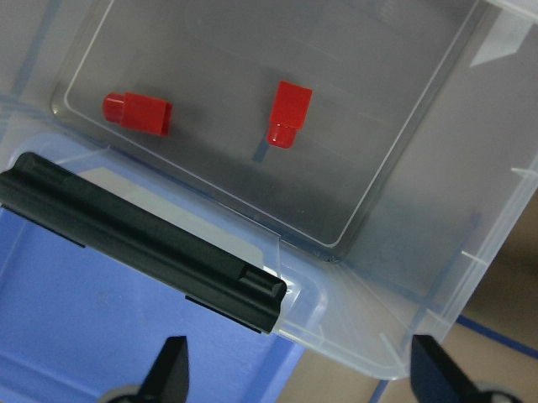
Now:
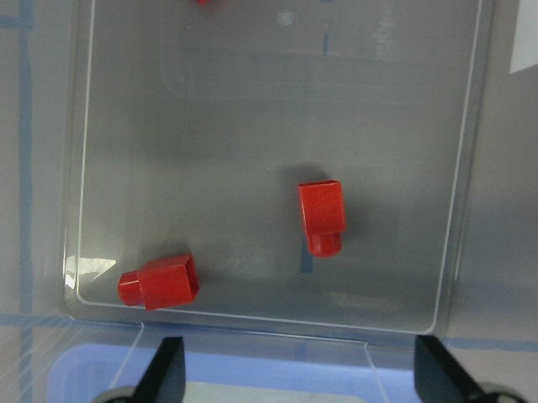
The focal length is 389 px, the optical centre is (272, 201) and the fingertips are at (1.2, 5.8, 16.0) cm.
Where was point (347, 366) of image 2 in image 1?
[259, 240]
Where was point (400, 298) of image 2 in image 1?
[320, 210]
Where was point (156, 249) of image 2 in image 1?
[146, 89]
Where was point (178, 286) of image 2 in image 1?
[154, 118]
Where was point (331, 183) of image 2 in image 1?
[306, 89]
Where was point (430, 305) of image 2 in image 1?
[341, 225]
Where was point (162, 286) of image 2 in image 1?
[142, 112]
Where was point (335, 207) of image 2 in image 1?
[301, 108]
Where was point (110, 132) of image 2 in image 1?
out of view
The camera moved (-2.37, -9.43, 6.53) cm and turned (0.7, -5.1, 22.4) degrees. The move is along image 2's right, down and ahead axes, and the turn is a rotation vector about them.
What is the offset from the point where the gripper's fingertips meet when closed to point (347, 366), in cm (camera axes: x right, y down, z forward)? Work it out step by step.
Same point in image 1: (259, 240)
Lens distortion: small
With the camera's turn undone = (259, 240) rotated by (-0.7, 5.1, -22.4) degrees = (310, 240)
Parallax in y = 240 - 366 = -126 px
Pixels from centre = 240 - 201 = 39 px
Depth = (focal length · move down - pixels from centre · move ahead) / parallax = (389 · (-9.43) - 39 · 6.53) / (-126) = (-3668.27 - 254.67) / (-126) = -3922.94 / (-126) = 31.1 cm
Right of the camera = (x - centre x) · depth / focal length = (347 - 272) · 31.1 / 389 = 6.0 cm
Down from the camera = (y - centre y) · depth / focal length = (366 - 201) · 31.1 / 389 = 13.2 cm
Offset = (right, down, depth) - fingertips = (6.0, 13.2, 31.1) - (1.2, 5.8, 16.0) = (4.8, 7.4, 15.1) cm
Between the fingers? no
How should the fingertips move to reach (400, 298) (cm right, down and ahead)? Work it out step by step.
Same point in image 1: (320, 210)
Lens distortion: small
With the camera's turn undone = (320, 210) rotated by (-0.7, 5.1, -22.4) degrees = (355, 189)
Parallax in y = 189 - 298 = -109 px
Pixels from centre = 189 - 201 = -12 px
Depth = (focal length · move down - pixels from centre · move ahead) / parallax = (389 · (-9.43) - (-12) · 6.53) / (-109) = (-3668.27 - (-78.36)) / (-109) = -3589.91 / (-109) = 32.9 cm
Right of the camera = (x - centre x) · depth / focal length = (400 - 272) · 32.9 / 389 = 10.8 cm
Down from the camera = (y - centre y) · depth / focal length = (298 - 201) · 32.9 / 389 = 8.2 cm
Offset = (right, down, depth) - fingertips = (10.8, 8.2, 32.9) - (1.2, 5.8, 16.0) = (9.6, 2.4, 16.9) cm
Between the fingers? no
